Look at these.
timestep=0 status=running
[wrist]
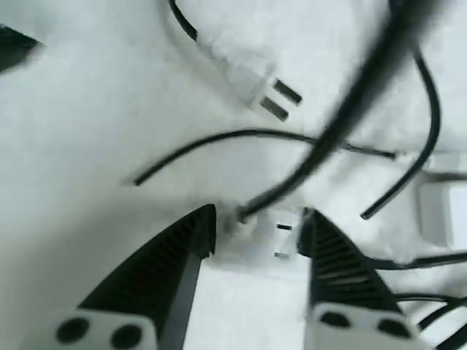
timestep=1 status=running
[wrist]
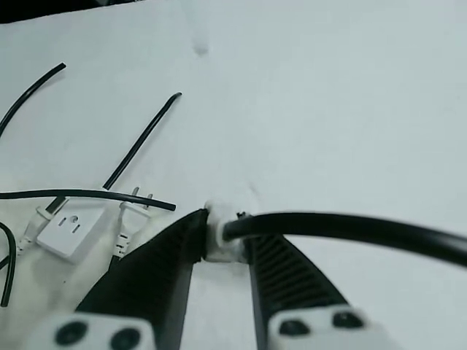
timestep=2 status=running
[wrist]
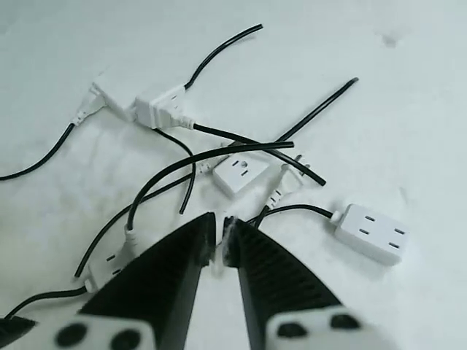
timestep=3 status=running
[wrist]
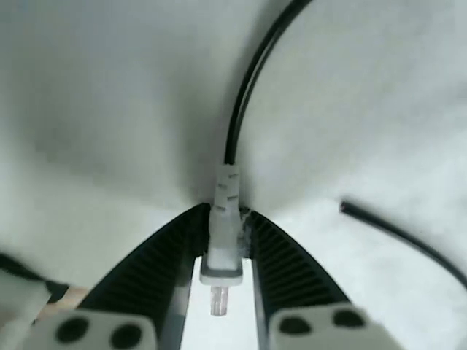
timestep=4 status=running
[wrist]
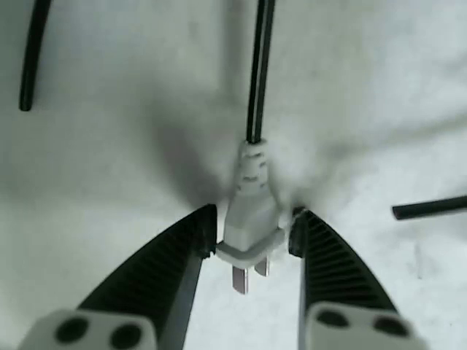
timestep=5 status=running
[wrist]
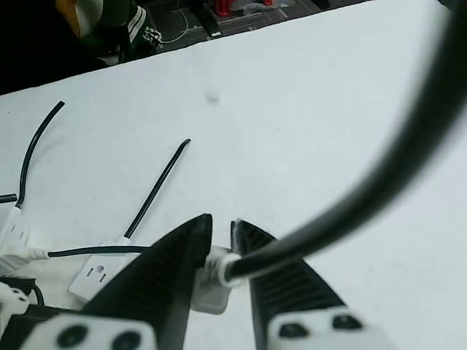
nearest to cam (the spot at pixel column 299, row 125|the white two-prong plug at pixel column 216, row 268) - the white two-prong plug at pixel column 216, row 268
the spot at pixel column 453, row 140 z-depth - 12 in
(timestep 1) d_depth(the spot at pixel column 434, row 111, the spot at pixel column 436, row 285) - 3 in
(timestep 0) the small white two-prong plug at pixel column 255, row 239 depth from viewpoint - 6 in
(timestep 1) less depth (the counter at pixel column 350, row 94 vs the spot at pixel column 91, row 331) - the spot at pixel column 91, row 331
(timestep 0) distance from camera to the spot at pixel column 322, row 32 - 7 in
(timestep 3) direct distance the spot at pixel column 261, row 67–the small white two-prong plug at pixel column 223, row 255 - 3 in
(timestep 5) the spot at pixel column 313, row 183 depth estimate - 12 in
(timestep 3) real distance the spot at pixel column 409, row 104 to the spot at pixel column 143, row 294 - 4 in
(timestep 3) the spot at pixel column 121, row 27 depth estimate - 4 in
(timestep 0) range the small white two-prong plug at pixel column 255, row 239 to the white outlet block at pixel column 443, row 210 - 3 in
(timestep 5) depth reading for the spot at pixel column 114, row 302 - 3 in
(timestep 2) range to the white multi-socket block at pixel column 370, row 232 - 9 in
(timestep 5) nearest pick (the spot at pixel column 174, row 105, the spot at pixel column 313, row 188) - the spot at pixel column 313, row 188
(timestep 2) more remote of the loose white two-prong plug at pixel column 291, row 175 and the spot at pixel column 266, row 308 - the loose white two-prong plug at pixel column 291, row 175
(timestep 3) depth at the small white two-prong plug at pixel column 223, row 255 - 5 in
